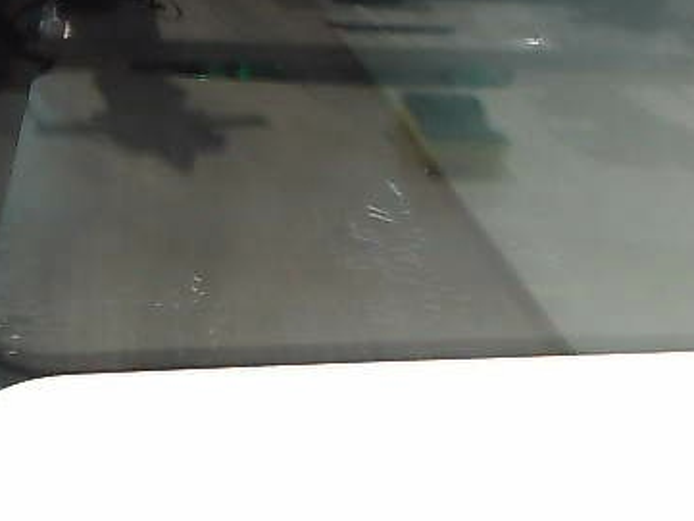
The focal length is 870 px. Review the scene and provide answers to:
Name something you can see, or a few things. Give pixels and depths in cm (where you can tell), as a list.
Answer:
- white table (441, 508): 38.2 cm
- glass (306, 66)

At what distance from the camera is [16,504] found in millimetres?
354

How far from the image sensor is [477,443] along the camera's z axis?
422 mm

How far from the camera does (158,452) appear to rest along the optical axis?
390 millimetres

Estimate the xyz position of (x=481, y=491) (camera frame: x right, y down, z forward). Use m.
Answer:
(0.060, 0.103, 0.395)

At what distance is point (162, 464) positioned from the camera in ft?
1.26

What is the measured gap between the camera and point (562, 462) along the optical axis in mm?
419

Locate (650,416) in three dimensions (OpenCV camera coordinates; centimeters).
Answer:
(15.5, 7.9, 45.8)

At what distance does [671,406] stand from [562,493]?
0.10 m

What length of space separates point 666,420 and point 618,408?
0.02 m

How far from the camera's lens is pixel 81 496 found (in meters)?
0.36

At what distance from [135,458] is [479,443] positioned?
6.35 inches

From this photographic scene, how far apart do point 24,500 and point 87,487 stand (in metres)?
0.03

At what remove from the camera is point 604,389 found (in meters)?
0.47

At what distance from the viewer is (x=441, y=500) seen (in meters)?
0.39
